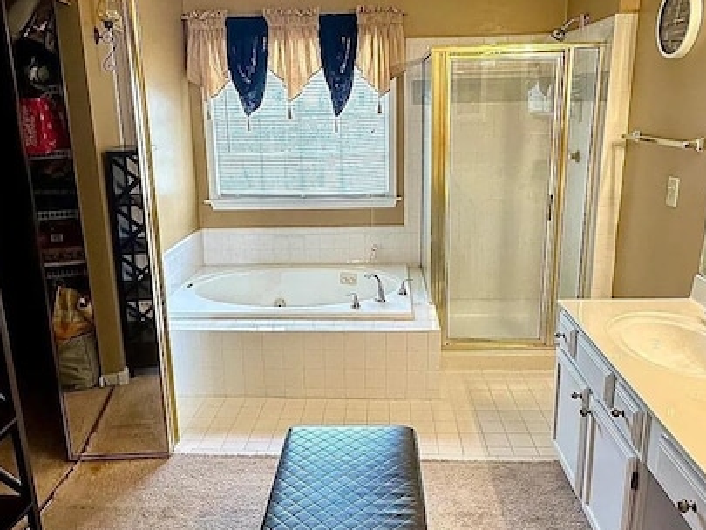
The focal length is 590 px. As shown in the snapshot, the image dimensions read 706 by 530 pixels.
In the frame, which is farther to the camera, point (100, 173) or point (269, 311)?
point (269, 311)

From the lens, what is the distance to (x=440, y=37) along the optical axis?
374 centimetres

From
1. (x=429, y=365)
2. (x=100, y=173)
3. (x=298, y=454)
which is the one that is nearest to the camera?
(x=298, y=454)

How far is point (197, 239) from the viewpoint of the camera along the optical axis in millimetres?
4101

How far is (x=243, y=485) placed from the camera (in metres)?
2.48

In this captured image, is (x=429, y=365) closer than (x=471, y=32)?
Yes

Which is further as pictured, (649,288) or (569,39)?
(569,39)

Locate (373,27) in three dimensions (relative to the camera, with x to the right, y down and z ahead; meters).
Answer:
(0.13, -1.51, 3.69)

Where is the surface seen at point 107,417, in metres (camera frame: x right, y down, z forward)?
(-1.15, 0.71, 2.76)

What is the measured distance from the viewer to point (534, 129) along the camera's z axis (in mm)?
3527

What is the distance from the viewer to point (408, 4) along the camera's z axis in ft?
12.1

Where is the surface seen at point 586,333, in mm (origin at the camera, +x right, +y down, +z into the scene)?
(786, 230, 1992)

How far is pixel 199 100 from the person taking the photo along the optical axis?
3.94 metres

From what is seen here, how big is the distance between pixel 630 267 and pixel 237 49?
2.70 meters

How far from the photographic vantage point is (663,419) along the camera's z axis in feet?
4.84

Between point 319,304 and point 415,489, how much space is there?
91.8 inches

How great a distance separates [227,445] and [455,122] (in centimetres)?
218

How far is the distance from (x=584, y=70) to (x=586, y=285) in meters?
1.17

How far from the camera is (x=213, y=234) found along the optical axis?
163 inches

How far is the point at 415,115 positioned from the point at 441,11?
67 centimetres

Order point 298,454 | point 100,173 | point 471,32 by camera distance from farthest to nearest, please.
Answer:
point 471,32 > point 100,173 > point 298,454

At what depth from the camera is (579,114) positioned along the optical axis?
3244 millimetres

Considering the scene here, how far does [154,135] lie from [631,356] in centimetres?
267
